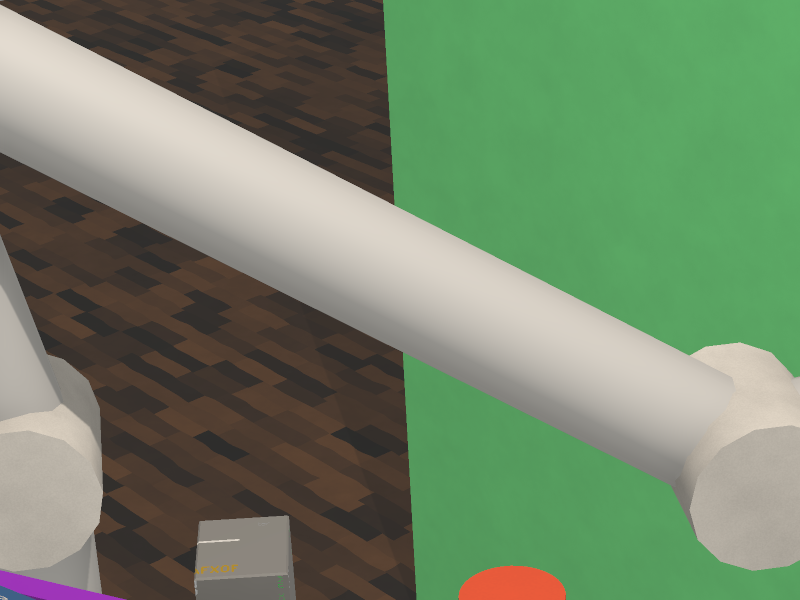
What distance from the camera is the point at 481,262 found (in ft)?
3.041

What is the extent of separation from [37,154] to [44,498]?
6.44 inches

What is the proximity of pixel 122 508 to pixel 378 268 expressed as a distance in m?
1.834

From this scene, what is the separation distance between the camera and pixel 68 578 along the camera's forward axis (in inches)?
39.45

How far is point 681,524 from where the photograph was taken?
2.032 m

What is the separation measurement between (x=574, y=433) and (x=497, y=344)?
5.8cm

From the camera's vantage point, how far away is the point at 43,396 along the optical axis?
3.175 feet

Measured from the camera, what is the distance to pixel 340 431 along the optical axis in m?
2.838

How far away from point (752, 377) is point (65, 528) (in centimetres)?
31.2

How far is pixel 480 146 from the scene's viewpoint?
6.824ft

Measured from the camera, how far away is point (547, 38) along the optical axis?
1.956 m

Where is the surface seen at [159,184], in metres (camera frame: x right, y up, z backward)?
(-0.099, 0.047, -0.894)

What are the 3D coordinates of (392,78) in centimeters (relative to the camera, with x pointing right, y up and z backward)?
(-0.7, 21.8, -215.2)

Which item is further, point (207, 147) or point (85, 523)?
point (85, 523)

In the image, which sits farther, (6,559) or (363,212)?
(6,559)

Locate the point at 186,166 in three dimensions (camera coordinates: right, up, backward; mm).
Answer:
(-87, 55, -894)

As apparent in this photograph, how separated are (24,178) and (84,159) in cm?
282.2

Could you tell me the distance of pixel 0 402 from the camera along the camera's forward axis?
0.954 metres

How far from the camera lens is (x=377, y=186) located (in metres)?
3.558

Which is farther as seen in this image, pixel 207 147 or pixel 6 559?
pixel 6 559

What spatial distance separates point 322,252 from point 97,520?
0.170 meters
